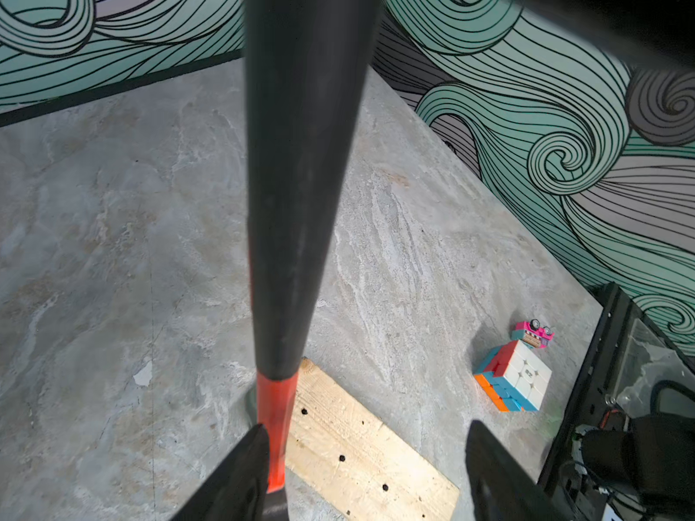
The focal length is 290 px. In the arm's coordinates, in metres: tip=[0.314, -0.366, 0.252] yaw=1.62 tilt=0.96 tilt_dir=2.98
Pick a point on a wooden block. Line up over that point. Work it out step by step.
Wooden block: pixel (339, 429)
Where the gripper would land: (302, 425)
Gap right in the image ≈ 0.036 m
Gap up in the image ≈ -0.004 m
Image right, in the arm's axes = (cos(yaw), sin(yaw)) = (cos(1.62), sin(1.62)) = (-0.049, 0.999)
Image up, in the arm's axes = (-sin(yaw), cos(yaw)) = (-0.999, -0.049)
Move = gap right · image right + gap up · image up = 0.036 · (-0.049, 0.999) + (-0.004) · (-0.999, -0.049) = (0.002, 0.036) m
New position = tip + move = (0.314, -0.366) + (0.002, 0.036) = (0.316, -0.330) m
Distance to move = √(0.002² + 0.036²) = 0.036 m
Lined up before moving (within 0.02 m)? 0.036 ≥ 0.02, so no
